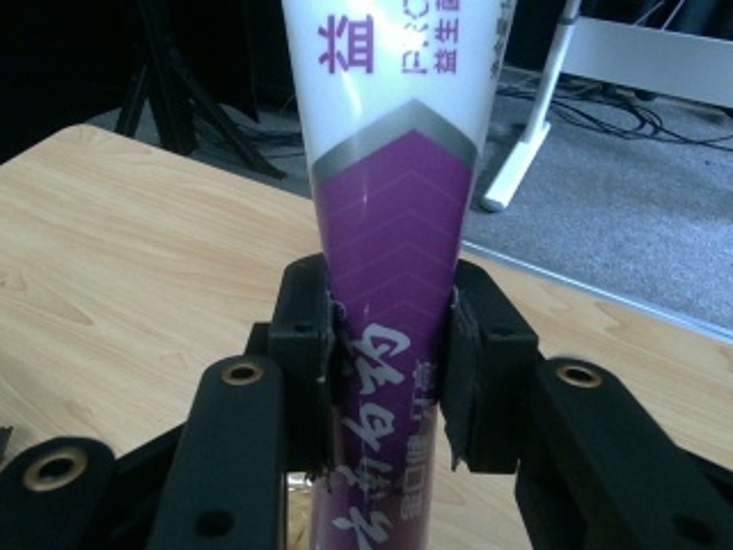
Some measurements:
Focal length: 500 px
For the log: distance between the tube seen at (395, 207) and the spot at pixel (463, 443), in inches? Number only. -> 1.6
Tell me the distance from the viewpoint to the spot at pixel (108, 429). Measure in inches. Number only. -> 11.6
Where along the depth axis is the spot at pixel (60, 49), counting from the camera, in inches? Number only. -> 45.6
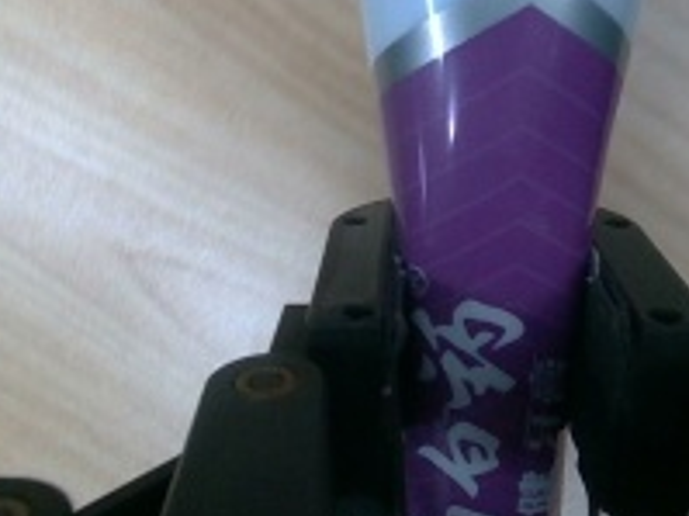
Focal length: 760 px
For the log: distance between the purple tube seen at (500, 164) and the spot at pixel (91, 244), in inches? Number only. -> 4.1
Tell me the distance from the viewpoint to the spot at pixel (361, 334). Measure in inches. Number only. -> 2.9
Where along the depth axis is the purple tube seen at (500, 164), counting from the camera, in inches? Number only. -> 3.0
